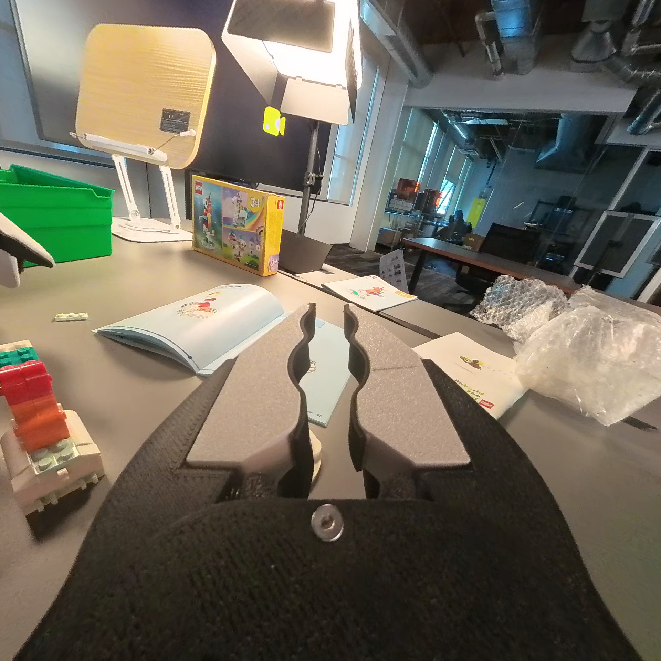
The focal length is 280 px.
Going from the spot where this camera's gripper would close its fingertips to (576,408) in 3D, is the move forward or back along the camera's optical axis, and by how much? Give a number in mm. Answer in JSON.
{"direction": "forward", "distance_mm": 141}

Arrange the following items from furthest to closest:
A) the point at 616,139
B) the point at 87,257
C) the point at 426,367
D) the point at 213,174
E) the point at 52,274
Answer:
the point at 616,139 > the point at 213,174 > the point at 87,257 > the point at 52,274 > the point at 426,367

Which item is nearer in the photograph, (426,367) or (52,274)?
(426,367)

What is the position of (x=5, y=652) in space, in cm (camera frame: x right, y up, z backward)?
(-11.6, -11.5, -9.9)

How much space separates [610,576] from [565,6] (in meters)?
5.13

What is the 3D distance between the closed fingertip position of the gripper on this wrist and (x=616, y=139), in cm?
608.0

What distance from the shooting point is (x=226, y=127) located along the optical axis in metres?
1.56

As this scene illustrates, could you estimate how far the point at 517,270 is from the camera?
6.644 feet

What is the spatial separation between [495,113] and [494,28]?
151.4cm

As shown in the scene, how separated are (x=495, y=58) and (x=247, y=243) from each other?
4802mm

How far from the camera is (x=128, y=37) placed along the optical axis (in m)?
0.55

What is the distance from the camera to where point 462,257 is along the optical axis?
204.9 cm

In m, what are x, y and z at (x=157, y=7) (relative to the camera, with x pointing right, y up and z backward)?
(-0.738, 1.376, -1.181)

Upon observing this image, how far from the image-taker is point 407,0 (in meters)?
3.26

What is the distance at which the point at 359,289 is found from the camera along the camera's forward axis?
55.8 cm

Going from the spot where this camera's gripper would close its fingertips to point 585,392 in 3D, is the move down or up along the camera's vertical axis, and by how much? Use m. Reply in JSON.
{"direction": "down", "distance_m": 0.077}

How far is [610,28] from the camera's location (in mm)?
2757

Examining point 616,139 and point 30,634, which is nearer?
point 30,634

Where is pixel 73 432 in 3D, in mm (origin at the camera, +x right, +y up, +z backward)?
(-144, -57, -155)

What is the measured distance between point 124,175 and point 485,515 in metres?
0.87

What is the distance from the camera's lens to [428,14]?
3.45m

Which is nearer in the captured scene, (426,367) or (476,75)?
(426,367)

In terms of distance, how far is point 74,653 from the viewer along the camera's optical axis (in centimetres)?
3.7

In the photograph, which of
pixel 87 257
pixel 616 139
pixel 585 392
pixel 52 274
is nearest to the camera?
pixel 585 392

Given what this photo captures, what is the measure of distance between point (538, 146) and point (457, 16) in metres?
2.70

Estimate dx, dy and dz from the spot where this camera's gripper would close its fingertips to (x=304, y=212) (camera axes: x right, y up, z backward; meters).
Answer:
(-0.079, 0.343, -0.684)

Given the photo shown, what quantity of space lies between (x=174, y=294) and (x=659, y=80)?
5.24 metres
